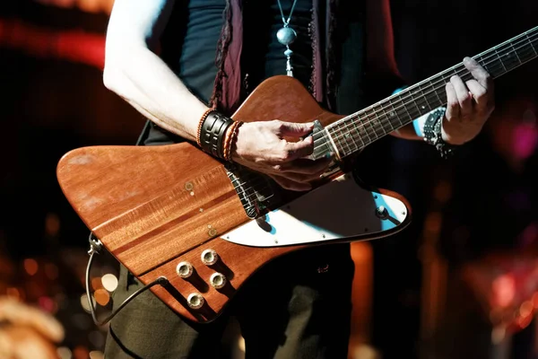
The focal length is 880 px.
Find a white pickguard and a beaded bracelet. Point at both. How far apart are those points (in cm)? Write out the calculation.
White pickguard: at (324, 217), depth ~ 132.3 cm
Beaded bracelet: at (437, 133), depth ~ 148.1 cm
Gap in the image plane ~ 24.1 cm
Depth gap = 148.1 - 132.3 = 15.8 cm
Straight-line distance = sqrt(gap in the image plane**2 + depth gap**2) = sqrt(24.1**2 + 15.8**2) = 28.8 cm
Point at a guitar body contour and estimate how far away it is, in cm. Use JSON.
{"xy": [212, 208], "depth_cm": 129.2}
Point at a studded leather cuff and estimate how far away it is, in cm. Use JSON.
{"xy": [214, 133], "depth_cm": 123.8}
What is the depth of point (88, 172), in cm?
125.4
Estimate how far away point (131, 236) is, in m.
1.260
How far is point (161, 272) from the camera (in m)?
1.265
